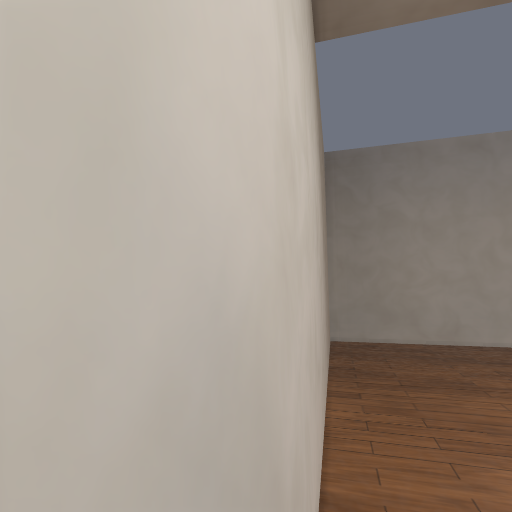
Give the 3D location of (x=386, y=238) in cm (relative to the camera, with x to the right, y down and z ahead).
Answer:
(196.8, -26.4, 456.0)

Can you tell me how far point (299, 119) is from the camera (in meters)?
1.023

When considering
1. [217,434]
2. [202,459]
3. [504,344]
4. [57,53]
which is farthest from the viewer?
[504,344]

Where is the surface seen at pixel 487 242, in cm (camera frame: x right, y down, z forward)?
(323.5, -18.9, 422.5)

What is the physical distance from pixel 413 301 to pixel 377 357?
1251mm

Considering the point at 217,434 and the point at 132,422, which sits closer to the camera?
the point at 132,422

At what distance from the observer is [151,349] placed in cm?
16.3

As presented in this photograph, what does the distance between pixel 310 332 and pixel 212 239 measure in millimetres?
993

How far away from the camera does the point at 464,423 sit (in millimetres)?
1978

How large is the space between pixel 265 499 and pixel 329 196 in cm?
474.6

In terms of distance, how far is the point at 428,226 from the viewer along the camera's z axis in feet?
14.526

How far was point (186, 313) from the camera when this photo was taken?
20.3 cm

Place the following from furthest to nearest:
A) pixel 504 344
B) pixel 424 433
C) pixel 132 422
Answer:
pixel 504 344 → pixel 424 433 → pixel 132 422

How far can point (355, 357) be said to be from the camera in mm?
3669

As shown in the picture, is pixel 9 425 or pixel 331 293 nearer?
pixel 9 425

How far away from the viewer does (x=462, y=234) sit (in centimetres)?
430.9

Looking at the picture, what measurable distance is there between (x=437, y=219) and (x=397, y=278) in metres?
1.026

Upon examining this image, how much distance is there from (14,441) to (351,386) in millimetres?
2964

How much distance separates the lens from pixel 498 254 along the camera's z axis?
418.1cm

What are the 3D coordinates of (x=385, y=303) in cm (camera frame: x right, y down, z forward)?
(192.7, 70.7, 449.8)

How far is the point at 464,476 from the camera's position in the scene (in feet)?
4.766

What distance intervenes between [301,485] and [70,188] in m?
0.889

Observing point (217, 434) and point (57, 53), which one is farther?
point (217, 434)
